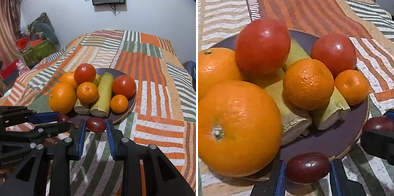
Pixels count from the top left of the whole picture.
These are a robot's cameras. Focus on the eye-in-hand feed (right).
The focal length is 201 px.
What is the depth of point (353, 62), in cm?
20.2
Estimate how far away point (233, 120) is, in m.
0.109
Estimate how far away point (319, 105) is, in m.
0.146
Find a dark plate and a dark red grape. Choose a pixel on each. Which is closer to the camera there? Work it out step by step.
Dark plate: pixel (325, 139), depth ≈ 17.3 cm
Dark red grape: pixel (308, 167), depth ≈ 11.8 cm
Depths: 11.8 < 17.3
Closer: dark red grape
